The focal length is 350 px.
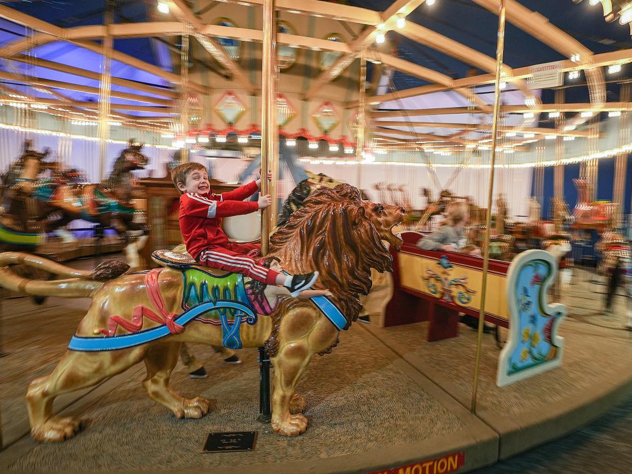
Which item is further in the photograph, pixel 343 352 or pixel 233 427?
pixel 343 352

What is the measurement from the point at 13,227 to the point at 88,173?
13.7 ft

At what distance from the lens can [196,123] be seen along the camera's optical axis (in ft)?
22.9

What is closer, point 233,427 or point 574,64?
point 233,427

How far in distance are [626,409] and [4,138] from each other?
23.1ft

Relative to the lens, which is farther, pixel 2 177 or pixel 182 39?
pixel 182 39

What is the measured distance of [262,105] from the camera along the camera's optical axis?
2011 mm

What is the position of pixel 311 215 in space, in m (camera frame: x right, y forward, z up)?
(-0.03, 1.99, 0.13)

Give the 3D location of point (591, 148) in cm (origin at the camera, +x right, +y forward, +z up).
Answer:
(530, 667, 170)

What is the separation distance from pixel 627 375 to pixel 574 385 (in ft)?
1.99

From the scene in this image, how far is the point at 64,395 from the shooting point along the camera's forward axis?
94.3 inches

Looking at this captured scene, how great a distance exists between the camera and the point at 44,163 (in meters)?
4.52

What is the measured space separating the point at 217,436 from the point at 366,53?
6482mm

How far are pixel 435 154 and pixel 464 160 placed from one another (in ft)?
6.97

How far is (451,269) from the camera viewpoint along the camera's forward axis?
132 inches

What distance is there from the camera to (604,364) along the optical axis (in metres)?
3.09

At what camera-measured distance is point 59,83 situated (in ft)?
25.5

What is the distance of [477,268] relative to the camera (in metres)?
3.09

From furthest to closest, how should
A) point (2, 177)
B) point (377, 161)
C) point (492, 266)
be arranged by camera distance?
point (377, 161)
point (2, 177)
point (492, 266)

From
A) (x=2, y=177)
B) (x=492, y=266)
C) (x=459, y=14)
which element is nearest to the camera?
(x=492, y=266)

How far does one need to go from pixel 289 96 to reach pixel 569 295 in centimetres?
661

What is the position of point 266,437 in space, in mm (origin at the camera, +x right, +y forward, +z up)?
(-280, 1958, -1123)

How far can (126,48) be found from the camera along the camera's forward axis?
298 inches
